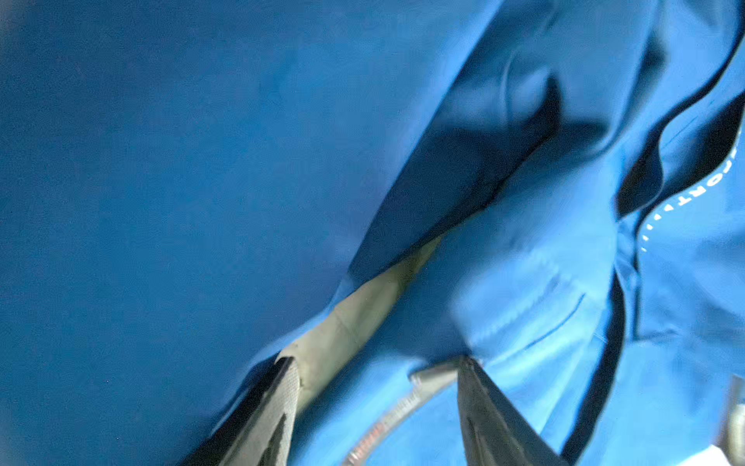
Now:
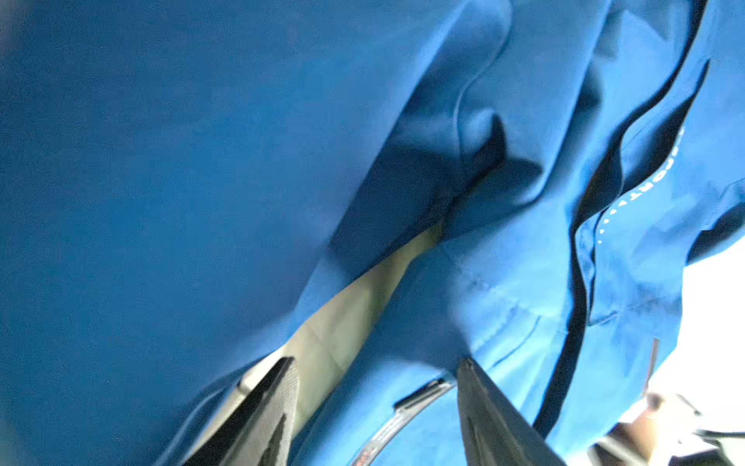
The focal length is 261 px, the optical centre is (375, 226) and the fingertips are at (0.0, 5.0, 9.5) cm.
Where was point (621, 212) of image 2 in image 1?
[667, 218]
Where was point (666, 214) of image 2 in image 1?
[720, 230]
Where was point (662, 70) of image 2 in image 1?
[711, 61]
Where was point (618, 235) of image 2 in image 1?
[664, 246]
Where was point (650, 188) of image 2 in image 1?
[702, 193]
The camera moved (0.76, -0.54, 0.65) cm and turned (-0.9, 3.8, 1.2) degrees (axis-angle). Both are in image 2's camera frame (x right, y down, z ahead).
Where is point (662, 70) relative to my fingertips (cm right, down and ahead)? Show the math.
In image 1: (711, 61)
Lens distortion: small
With the camera's turn undone = (711, 61) rotated by (0.9, -3.8, -1.2) degrees = (668, 62)
Parallax in y = 62 - 70 = -8 px, too small to triangulate
Estimated depth: about 12.1 cm
Right of the camera: about 13.4 cm
Down from the camera: about -6.8 cm
From the fingertips = (right, down, depth) - fingertips = (13.4, -6.8, 12.1) - (0.0, 5.0, 9.5) = (13.4, -11.8, 2.6) cm
Between the fingers? no
